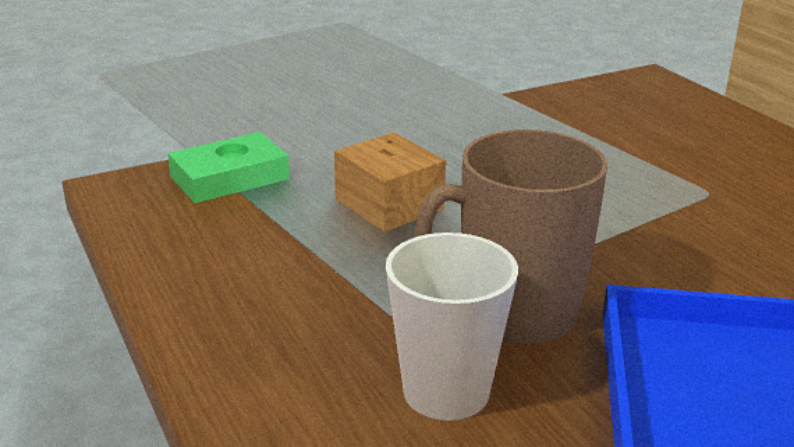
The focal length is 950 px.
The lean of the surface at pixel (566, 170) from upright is 1°.
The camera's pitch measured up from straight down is 60°.
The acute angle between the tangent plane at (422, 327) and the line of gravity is 7°.
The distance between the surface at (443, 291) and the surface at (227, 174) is 26.1 cm.
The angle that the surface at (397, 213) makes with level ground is 90°.
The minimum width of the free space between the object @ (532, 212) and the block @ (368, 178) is 9.1 cm.
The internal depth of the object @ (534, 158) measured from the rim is 10.1 cm.
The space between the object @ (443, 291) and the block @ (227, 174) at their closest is 25.3 cm.
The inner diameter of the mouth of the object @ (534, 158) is 7.7 cm.
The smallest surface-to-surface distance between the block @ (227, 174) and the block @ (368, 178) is 5.1 cm.
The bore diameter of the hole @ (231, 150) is 2.7 cm.
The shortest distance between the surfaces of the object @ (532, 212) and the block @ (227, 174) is 20.6 cm.
